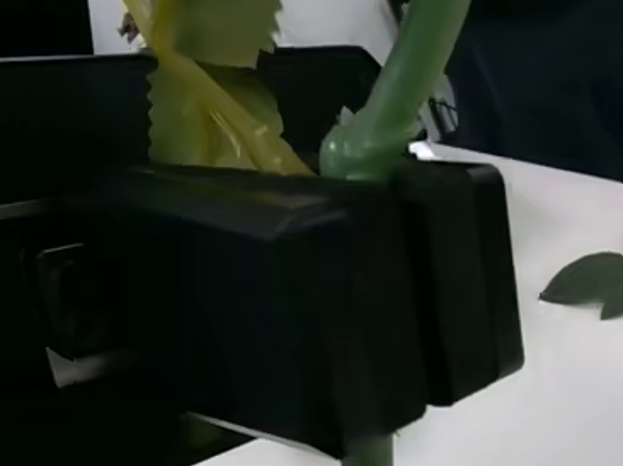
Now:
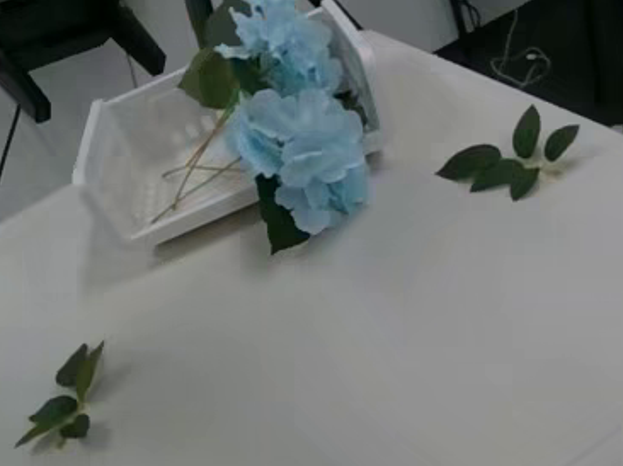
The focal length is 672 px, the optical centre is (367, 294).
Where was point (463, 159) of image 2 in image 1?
[576, 274]
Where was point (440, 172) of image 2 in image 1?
[544, 296]
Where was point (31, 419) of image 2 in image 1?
out of view
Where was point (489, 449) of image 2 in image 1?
out of view
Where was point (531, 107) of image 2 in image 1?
out of view
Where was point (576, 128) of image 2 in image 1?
out of view
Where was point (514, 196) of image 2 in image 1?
out of view
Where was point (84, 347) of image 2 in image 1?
out of view
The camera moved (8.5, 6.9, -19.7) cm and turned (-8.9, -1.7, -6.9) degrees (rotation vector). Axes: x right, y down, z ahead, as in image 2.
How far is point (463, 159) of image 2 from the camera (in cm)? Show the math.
Same point in image 1: (576, 274)
Lens distortion: small
Without the rotation = (576, 274) rotated by (8.9, 1.7, 6.9) degrees = (608, 195)
Disparity in x = 608 - 463 = 145 px
Pixels from centre = 608 - 367 = 241 px
Depth = (focal length × move right - pixels from centre × move ahead) / disparity = (672 × 8.5 - 241 × (-19.7)) / 145 = (5712 - (-4747.7)) / 145 = 10459.7 / 145 = 72.1 cm
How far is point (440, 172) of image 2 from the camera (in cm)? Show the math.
Same point in image 1: (544, 296)
Lens distortion: small
Without the rotation = (544, 296) rotated by (8.9, 1.7, 6.9) degrees = (572, 214)
Disparity in x = 572 - 440 = 132 px
Pixels from centre = 572 - 367 = 205 px
Depth = (focal length × move right - pixels from centre × move ahead) / disparity = (672 × 8.5 - 205 × (-19.7)) / 132 = (5712 - (-4038.5)) / 132 = 9750.5 / 132 = 73.9 cm
